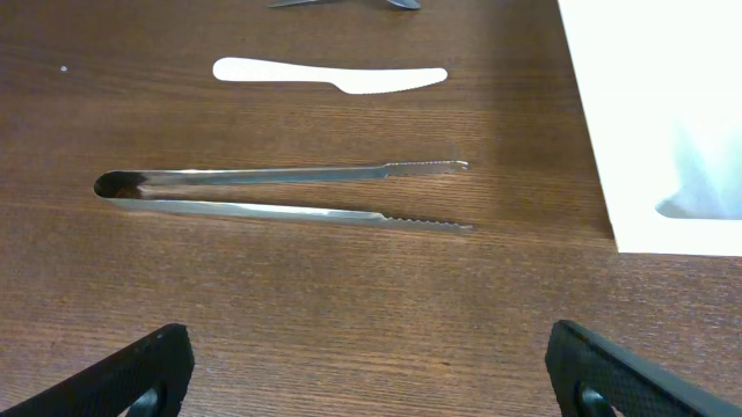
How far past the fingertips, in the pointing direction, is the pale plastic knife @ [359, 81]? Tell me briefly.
0.212 metres in the pointing direction.
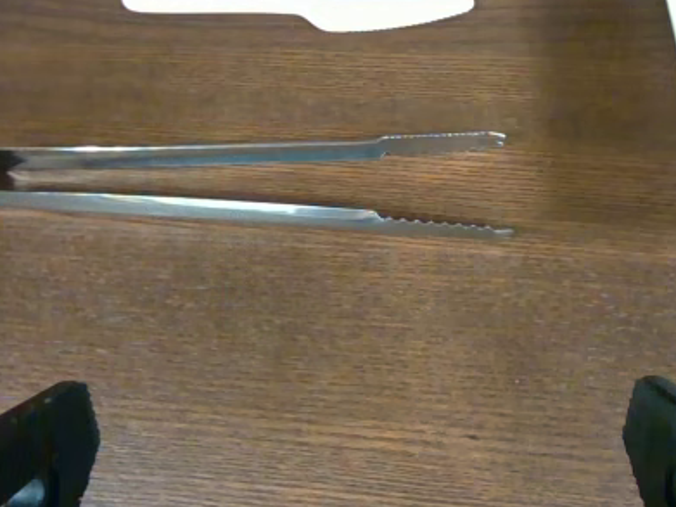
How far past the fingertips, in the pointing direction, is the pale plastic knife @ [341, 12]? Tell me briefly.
0.210 metres in the pointing direction.
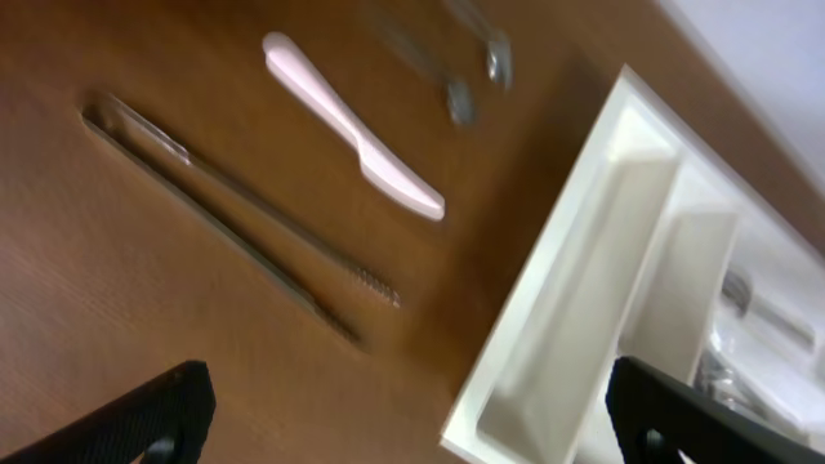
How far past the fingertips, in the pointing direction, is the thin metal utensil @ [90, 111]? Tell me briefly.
0.191 metres in the pointing direction.
